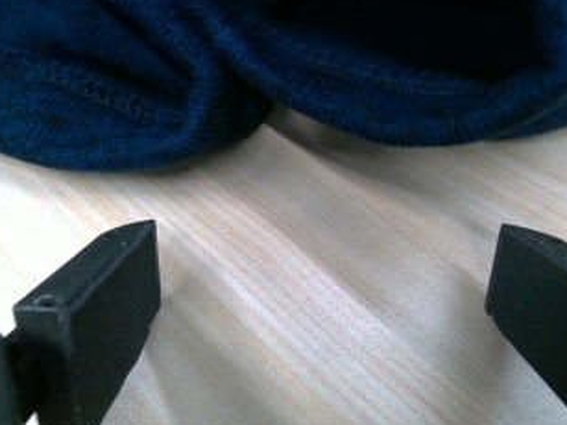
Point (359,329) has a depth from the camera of 10.1cm.
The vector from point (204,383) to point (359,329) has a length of 4.0cm.
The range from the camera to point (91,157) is 11.9cm.
